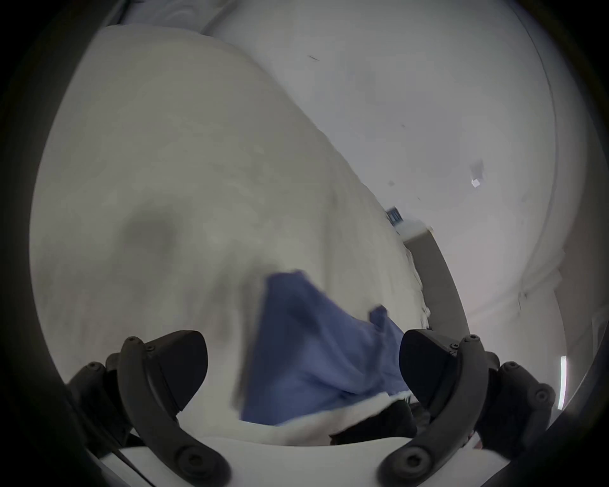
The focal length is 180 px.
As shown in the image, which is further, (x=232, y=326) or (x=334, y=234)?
(x=334, y=234)

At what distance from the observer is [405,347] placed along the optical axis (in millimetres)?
72

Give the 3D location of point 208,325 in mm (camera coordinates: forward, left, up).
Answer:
(110, 70, -59)

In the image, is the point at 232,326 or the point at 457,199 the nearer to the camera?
the point at 232,326

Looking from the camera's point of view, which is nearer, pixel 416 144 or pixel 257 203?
pixel 257 203

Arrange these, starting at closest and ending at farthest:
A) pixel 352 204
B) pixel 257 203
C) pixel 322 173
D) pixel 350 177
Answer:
pixel 257 203 → pixel 322 173 → pixel 352 204 → pixel 350 177

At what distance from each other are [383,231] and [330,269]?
26.86 inches

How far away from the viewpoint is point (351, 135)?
0.981 meters

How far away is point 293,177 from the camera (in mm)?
309

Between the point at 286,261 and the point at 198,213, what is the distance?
111 millimetres

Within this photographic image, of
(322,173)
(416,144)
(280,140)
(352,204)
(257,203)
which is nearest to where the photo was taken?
(257,203)

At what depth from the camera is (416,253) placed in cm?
134.6

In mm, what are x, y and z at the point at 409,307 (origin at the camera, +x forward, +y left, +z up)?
(694, -472, -288)

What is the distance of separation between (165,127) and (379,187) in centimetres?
135.3

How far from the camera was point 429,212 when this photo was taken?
1353 millimetres

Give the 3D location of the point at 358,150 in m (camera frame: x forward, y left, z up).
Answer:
(1.050, -0.350, 0.615)

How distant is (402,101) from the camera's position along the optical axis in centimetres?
76.1

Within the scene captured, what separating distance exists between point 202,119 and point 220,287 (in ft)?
0.731

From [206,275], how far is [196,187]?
0.282 ft

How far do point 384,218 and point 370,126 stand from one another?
0.606 metres

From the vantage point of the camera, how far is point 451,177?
1.075 metres

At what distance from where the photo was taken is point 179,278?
0.108m

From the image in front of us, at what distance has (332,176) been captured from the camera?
524 millimetres
